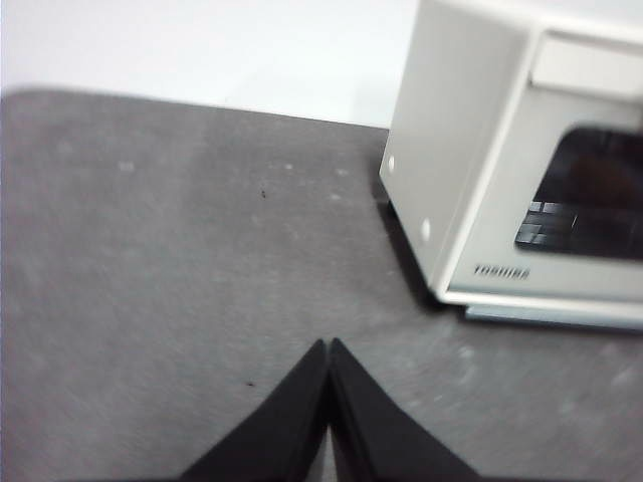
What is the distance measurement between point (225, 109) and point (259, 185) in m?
0.260

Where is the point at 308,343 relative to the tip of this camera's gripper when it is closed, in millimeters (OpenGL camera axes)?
(-15, -38, -180)

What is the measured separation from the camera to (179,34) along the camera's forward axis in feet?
2.113

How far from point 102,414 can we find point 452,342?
225mm

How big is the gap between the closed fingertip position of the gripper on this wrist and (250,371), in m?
0.166

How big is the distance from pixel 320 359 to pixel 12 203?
386 mm

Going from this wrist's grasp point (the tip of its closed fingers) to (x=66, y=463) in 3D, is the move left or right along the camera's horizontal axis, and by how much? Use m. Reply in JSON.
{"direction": "left", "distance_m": 0.122}

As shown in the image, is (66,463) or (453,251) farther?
(453,251)

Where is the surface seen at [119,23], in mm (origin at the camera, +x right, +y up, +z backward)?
(-288, 299, -628)

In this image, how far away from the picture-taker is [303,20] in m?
0.653

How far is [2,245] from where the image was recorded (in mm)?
334

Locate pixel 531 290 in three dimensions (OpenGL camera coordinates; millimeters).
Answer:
(145, -35, -329)

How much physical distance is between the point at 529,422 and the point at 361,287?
14.9 centimetres

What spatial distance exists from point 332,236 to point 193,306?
158 mm

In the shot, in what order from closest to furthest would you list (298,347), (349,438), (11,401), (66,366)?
1. (349,438)
2. (11,401)
3. (66,366)
4. (298,347)

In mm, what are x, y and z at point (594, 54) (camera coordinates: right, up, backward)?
(137, 97, -236)

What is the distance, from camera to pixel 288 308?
0.329 m

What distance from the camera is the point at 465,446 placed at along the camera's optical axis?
256mm

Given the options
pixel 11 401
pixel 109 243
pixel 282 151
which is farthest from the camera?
pixel 282 151

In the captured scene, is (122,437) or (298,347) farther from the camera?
(298,347)

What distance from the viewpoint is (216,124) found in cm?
63.7

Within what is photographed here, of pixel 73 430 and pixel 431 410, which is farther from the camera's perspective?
pixel 431 410

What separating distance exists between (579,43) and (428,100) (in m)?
0.142

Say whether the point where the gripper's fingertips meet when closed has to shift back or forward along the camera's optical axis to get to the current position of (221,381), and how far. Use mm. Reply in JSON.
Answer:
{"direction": "forward", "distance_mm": 142}

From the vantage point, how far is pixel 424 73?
382 millimetres

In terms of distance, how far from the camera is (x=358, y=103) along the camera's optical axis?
729 millimetres

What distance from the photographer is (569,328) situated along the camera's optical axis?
1.207ft
